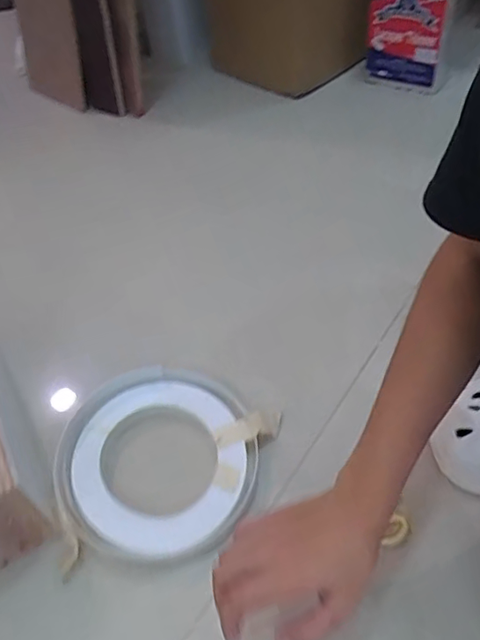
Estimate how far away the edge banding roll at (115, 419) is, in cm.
55.7
